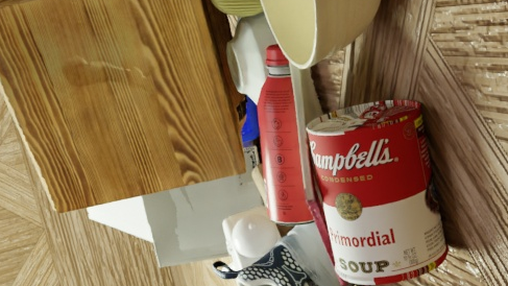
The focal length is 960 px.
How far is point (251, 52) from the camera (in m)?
0.980
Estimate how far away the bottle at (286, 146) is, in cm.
95.0
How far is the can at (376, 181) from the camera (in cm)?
71.4
